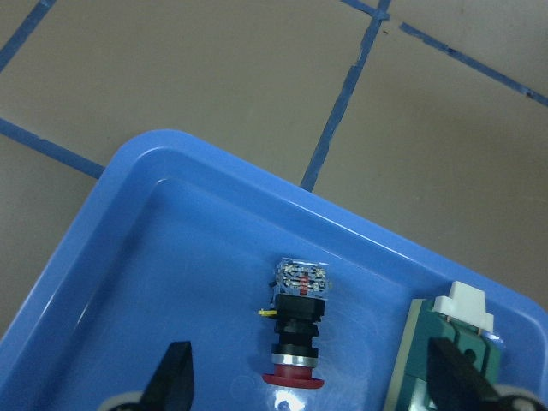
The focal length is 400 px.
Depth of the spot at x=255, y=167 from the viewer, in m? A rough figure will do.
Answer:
0.26 meters.
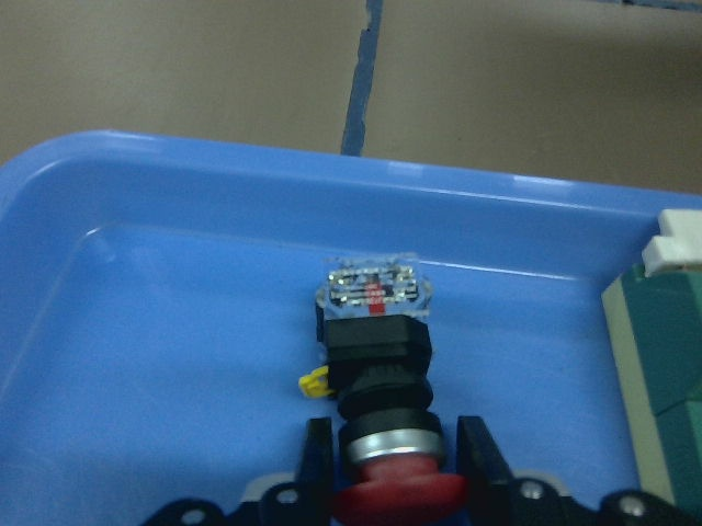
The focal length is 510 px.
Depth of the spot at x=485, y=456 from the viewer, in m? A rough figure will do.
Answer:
0.13 meters.
